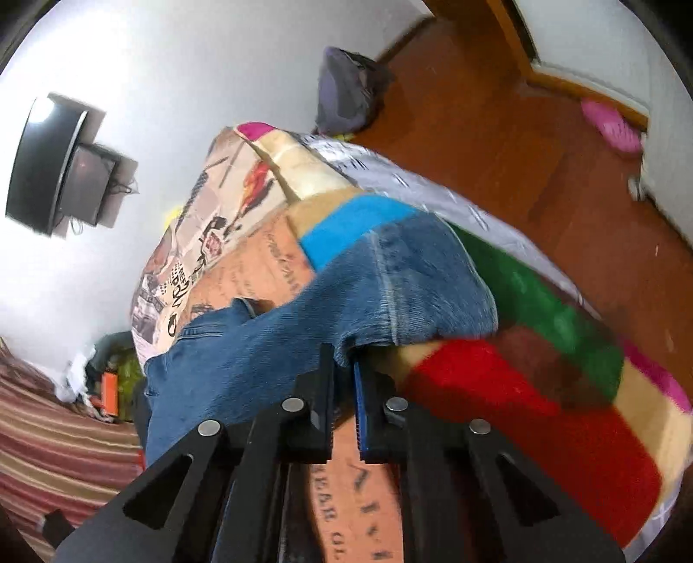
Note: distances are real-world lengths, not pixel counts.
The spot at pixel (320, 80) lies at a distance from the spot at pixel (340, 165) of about 37.5 inches.
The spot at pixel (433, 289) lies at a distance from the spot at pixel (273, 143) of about 23.2 inches.
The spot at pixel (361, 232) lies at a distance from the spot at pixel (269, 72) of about 56.0 inches.
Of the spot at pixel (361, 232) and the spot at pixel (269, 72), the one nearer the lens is the spot at pixel (361, 232).
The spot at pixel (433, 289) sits 5.1 inches from the camera.
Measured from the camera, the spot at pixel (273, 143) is 22.1 inches away.
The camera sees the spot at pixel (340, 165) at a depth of 19.4 inches.
